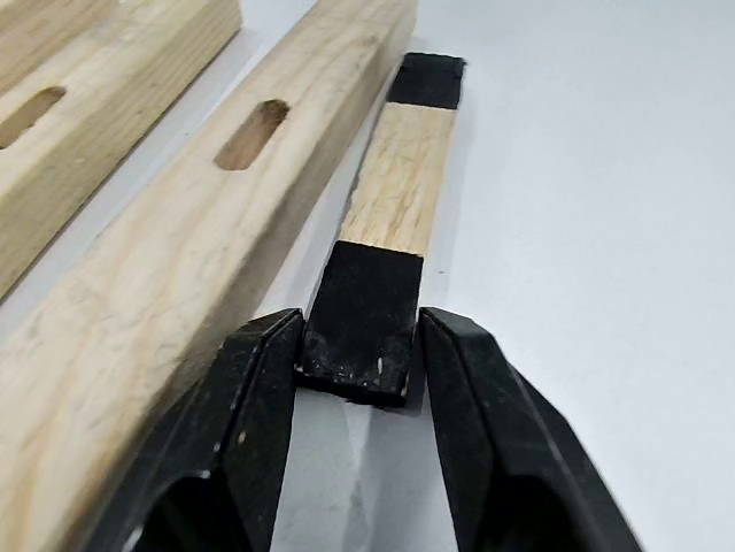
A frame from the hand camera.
### Estimate depth: the surface at 136,303.
About 3.2 inches

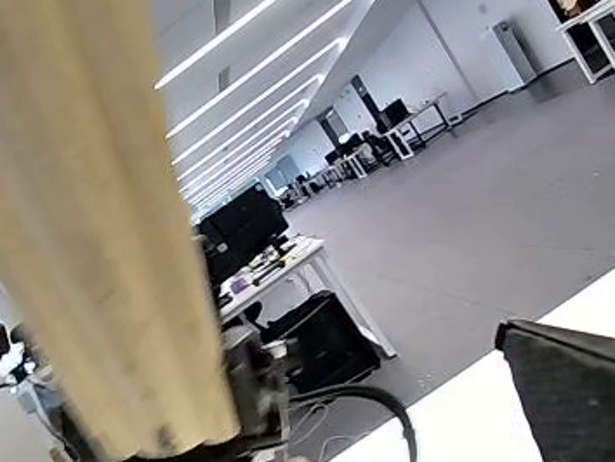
### Estimate depth: the surface at 72,101.
About 4.1 inches

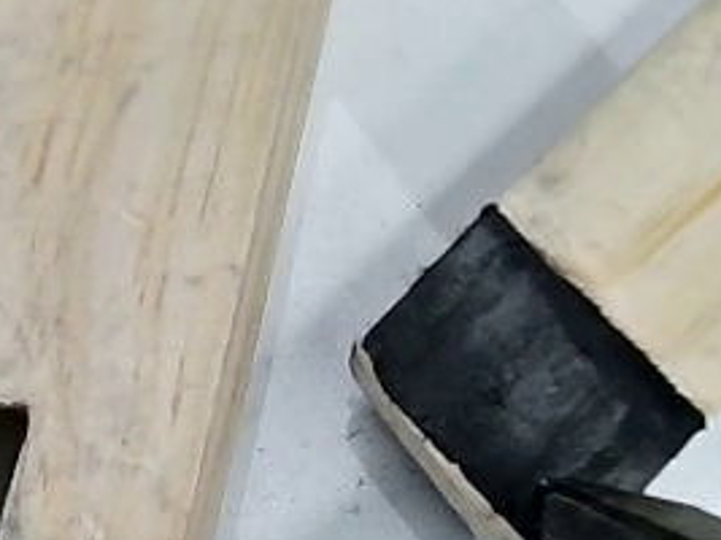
### Estimate depth: the surface at 638,76.
About 4.4 inches

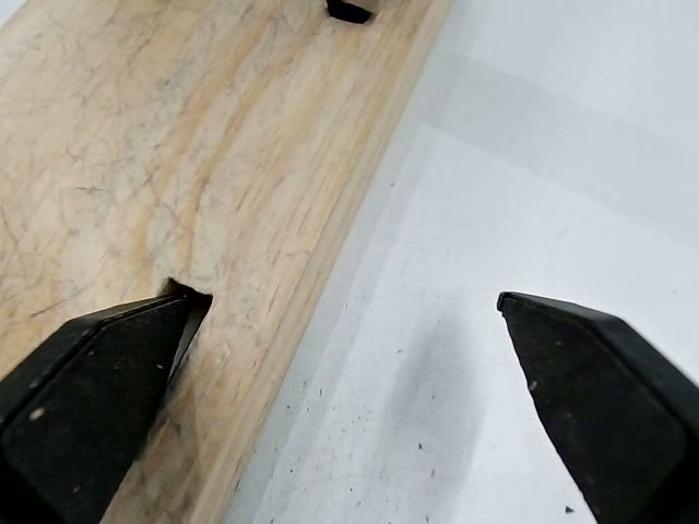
### Estimate depth: the surface at 463,188.
About 5.4 inches

